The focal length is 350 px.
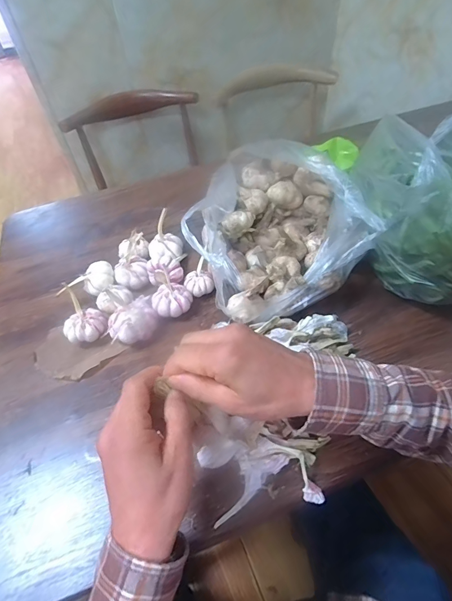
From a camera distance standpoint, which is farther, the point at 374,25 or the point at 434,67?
the point at 374,25

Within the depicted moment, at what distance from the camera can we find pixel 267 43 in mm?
1298

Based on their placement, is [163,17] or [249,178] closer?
[249,178]

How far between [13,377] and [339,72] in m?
1.56

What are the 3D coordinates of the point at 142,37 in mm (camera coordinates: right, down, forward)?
(-277, -873, 1163)

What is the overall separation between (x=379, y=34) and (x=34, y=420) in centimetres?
152.8

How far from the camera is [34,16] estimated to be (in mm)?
1011

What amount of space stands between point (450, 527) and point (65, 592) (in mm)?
1025

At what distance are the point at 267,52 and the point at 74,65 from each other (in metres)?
0.70

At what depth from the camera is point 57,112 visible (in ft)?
3.89

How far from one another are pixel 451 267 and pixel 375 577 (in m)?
0.41

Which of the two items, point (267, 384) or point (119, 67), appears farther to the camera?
point (119, 67)

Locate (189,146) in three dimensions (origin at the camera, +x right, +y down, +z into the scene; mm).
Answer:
(-145, -608, 1382)

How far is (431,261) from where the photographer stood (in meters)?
0.40

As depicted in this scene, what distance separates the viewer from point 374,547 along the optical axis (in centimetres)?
48.4

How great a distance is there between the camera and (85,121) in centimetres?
113.6

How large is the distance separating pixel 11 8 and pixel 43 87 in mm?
198

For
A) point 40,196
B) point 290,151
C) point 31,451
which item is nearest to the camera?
point 31,451

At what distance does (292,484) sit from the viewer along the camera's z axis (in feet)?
1.21

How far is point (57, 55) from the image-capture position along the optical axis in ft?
3.60

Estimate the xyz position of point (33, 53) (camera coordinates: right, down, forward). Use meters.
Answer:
(-0.581, -0.747, 1.065)

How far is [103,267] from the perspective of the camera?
545mm

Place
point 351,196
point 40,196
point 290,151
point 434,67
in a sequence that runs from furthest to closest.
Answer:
point 40,196
point 434,67
point 290,151
point 351,196
